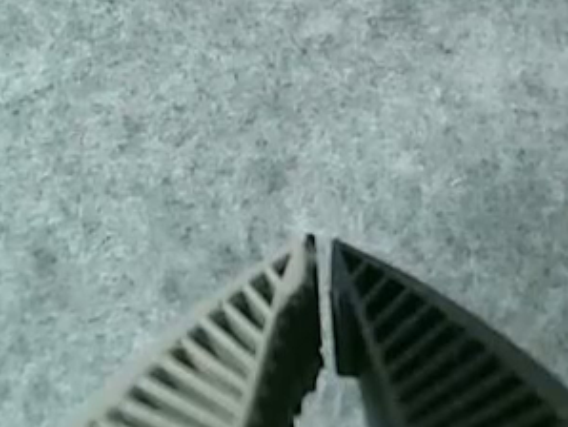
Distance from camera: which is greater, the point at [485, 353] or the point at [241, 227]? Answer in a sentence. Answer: Of the point at [485, 353] and the point at [241, 227], the one with the larger depth is the point at [241, 227].
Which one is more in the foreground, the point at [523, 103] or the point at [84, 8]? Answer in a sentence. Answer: Between the point at [523, 103] and the point at [84, 8], the lens is nearest to the point at [523, 103].
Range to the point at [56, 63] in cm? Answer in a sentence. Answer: The z-distance from the camera to the point at [56, 63] is 20.1cm.
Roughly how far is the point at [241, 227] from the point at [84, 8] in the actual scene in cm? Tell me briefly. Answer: Straight-line distance, the point at [241, 227] to the point at [84, 8]: 6.5cm.
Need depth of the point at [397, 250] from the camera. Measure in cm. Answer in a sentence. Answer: From the look of it, the point at [397, 250] is 16.9cm from the camera.
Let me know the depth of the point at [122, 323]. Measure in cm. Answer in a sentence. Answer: The z-distance from the camera to the point at [122, 323] is 18.5cm.
